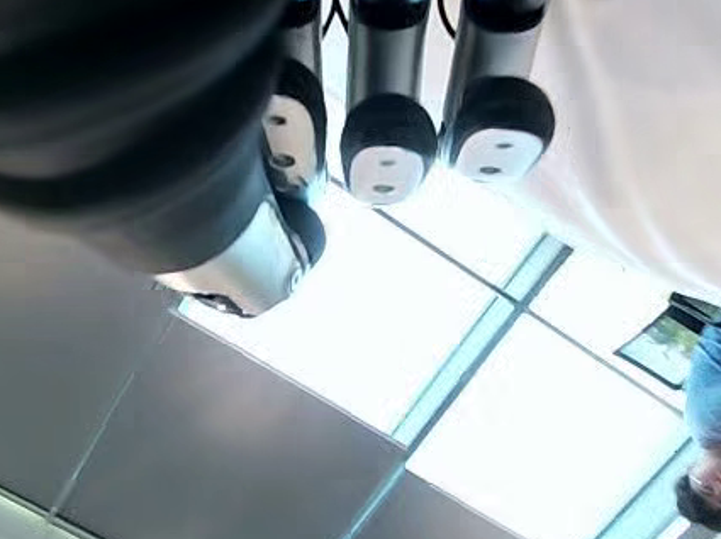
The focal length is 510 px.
> How much further away from here is point <195, 468> than point <214, 99>?
2.04 meters
> Calculate the distance from point <445, 527> to point <236, 207>.
2.47 meters
> Say the depth of point <445, 527>.
2.25 meters
> Now find how far point <214, 99> is from point <195, 468>.
2.30 meters
